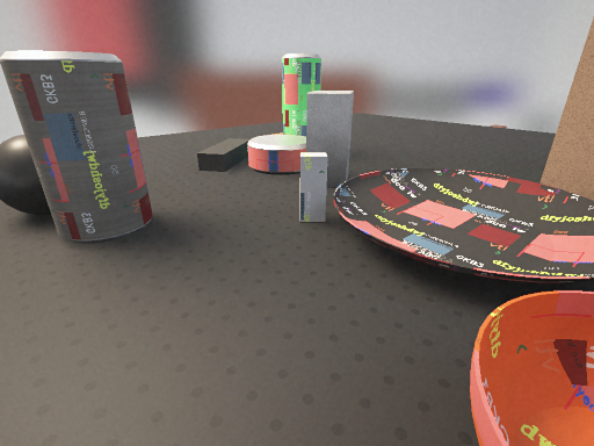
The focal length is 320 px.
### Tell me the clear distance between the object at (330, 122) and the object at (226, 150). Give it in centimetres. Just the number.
11

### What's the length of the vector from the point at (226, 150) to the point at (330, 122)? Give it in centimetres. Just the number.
16

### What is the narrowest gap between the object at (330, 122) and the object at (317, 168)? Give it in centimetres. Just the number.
8

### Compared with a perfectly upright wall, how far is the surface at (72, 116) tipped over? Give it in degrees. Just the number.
0

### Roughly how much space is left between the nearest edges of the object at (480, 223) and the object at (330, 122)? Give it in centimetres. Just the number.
3

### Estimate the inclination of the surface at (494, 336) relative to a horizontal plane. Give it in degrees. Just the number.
79

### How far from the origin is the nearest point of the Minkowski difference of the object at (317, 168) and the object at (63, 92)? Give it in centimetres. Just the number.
12

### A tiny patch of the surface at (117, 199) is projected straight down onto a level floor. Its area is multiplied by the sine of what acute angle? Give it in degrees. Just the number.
0

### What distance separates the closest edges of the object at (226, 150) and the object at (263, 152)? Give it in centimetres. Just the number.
2

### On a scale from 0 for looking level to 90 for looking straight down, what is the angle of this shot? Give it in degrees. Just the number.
25

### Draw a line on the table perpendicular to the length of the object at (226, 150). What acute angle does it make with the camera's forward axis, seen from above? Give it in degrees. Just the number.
79

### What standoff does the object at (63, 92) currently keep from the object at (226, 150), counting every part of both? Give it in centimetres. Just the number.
13

